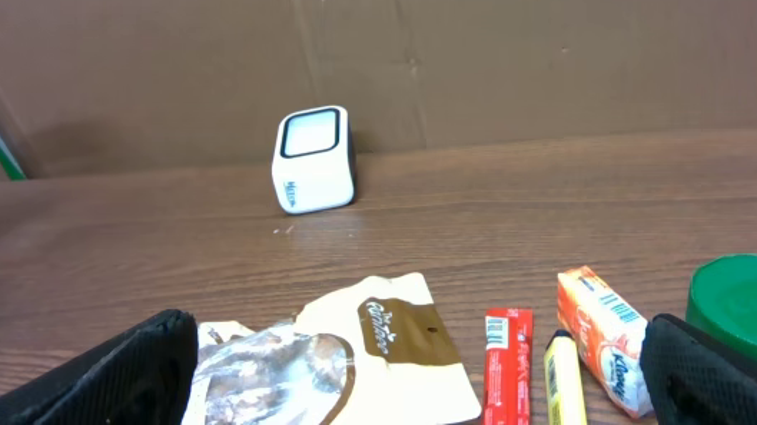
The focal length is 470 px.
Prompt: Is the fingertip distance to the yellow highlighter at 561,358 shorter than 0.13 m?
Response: no

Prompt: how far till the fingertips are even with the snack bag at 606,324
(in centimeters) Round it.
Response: Roughly 13 cm ahead of the tips.

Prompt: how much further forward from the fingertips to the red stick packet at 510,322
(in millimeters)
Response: 182 mm in the pointing direction.

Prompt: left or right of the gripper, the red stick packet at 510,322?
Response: Right, no doubt.

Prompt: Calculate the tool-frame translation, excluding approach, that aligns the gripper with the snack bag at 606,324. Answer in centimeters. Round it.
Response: The sideways and vertical offset from the gripper's axis to the snack bag at 606,324 is 10 cm to the right and 12 cm down.

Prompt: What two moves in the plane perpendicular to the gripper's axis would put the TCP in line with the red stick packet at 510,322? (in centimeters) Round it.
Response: Shift 6 cm to the right and 17 cm down.

